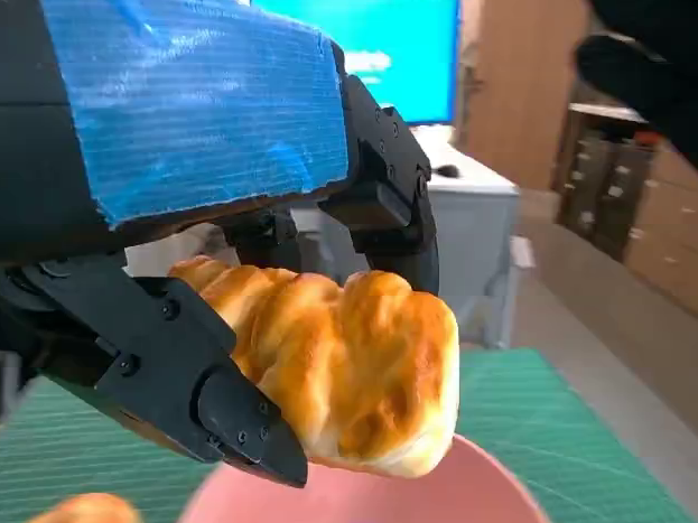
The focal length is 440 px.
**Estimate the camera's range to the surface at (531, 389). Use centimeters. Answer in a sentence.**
The surface at (531, 389) has a depth from the camera of 48.7 cm.

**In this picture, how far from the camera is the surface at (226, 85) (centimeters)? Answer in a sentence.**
The surface at (226, 85) has a depth from the camera of 6.7 cm.

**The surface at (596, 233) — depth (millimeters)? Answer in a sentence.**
Looking through the camera, the surface at (596, 233) is about 2801 mm away.

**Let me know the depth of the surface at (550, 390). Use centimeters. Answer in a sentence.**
From the viewpoint of this photo, the surface at (550, 390) is 48.6 cm away.

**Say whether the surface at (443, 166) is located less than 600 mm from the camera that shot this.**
no

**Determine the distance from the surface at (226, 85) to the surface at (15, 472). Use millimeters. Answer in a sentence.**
The 3D distance between the surface at (226, 85) and the surface at (15, 472) comes to 444 mm.

